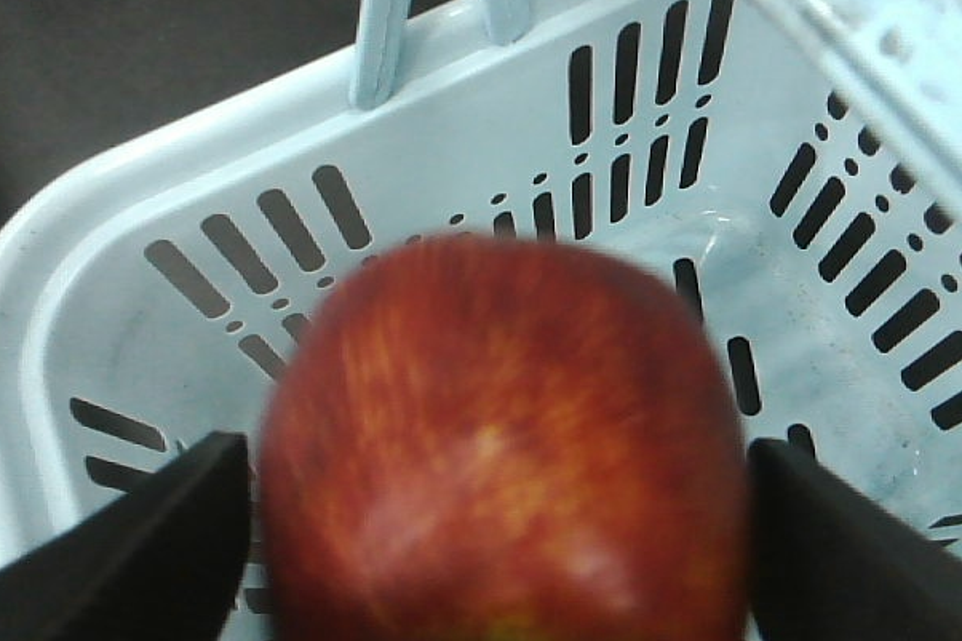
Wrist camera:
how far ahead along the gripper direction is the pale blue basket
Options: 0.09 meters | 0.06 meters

0.09 meters

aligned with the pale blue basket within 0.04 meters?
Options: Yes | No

No

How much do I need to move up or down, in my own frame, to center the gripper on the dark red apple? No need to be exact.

0.02 meters up

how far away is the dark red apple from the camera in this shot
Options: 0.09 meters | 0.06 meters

0.09 meters

